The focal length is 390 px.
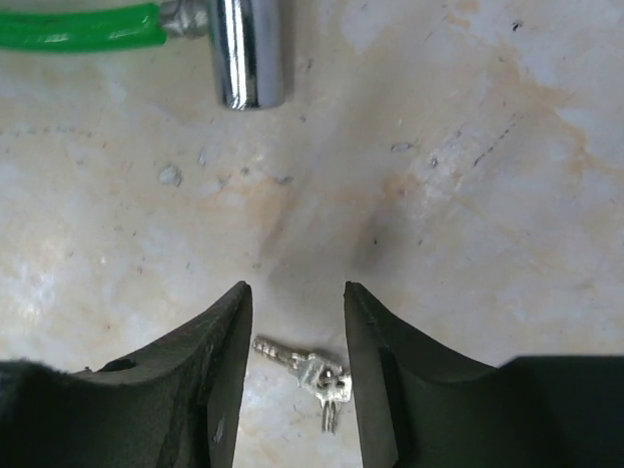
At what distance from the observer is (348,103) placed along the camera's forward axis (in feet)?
0.432

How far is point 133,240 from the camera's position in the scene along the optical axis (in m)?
0.160

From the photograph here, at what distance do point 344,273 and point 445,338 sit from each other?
52mm

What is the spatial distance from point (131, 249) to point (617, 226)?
186 mm

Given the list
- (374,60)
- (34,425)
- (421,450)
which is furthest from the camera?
(374,60)

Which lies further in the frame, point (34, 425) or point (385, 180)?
point (385, 180)

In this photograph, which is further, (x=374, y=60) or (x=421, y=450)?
(x=374, y=60)

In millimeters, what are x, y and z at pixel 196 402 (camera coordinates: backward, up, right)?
(-71, -31, -21)

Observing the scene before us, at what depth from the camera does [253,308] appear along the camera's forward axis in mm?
168

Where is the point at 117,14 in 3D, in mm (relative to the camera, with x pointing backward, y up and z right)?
(-115, 65, -58)

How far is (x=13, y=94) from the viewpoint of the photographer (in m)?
0.141

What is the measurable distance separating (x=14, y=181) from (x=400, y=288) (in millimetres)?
160

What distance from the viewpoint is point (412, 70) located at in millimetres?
126

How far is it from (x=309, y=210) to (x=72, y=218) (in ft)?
0.322

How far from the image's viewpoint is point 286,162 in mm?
142

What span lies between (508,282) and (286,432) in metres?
0.129

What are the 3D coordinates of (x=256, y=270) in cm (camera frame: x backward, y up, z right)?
(-16.1, -1.5, -2.2)

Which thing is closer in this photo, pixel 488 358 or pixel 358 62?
pixel 358 62

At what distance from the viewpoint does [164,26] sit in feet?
0.376

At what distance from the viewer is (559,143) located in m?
0.130

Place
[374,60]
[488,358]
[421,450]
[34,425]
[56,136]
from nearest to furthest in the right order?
[34,425] → [421,450] → [374,60] → [56,136] → [488,358]

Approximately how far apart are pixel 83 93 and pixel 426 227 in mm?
133

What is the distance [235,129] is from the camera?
0.139 meters
